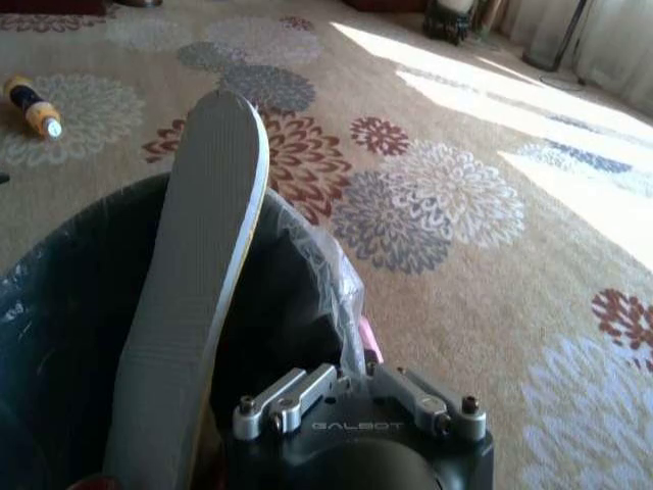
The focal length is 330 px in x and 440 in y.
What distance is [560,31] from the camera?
2041mm

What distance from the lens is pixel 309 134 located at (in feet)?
3.595

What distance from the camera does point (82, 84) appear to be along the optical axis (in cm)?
107.0

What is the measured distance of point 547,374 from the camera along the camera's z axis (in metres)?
0.647

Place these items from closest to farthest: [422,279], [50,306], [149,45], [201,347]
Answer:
[201,347]
[50,306]
[422,279]
[149,45]

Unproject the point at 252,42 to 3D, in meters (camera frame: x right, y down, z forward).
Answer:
(-0.366, -0.737, 1.548)

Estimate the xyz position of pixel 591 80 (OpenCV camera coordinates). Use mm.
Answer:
(1515, -757, 1935)

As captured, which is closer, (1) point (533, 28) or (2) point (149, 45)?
(2) point (149, 45)

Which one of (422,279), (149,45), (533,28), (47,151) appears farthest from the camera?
(533,28)

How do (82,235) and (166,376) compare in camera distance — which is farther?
(82,235)

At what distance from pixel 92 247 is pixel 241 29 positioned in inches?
65.92

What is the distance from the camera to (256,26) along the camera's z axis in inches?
67.47

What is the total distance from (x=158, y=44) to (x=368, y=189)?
3.448ft

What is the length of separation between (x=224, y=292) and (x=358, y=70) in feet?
4.945

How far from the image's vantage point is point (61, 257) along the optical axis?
21.2 centimetres

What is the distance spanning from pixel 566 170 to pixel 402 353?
99.1 cm

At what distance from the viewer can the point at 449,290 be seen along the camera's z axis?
749 mm

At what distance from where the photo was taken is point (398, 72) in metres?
1.592

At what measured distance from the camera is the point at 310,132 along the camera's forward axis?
1.102 metres

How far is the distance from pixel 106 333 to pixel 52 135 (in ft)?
2.829

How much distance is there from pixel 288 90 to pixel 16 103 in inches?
31.21

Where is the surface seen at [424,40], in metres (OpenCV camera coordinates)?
(0.569, -0.967, 2.013)
